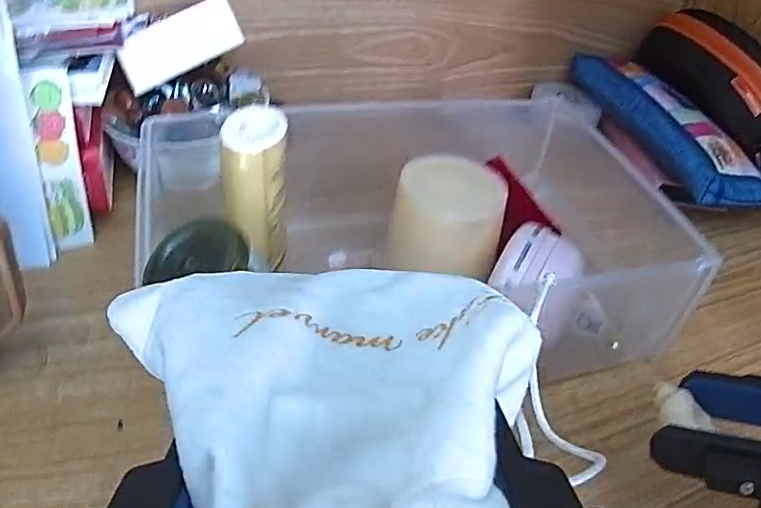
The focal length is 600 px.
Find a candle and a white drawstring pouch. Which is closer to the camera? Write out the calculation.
Candle: pixel (445, 224), depth ≈ 26.6 cm
White drawstring pouch: pixel (333, 420), depth ≈ 9.4 cm
Comparison: 9.4 < 26.6
Closer: white drawstring pouch
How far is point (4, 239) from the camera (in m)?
0.204
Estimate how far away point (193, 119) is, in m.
0.305
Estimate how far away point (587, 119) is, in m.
0.466
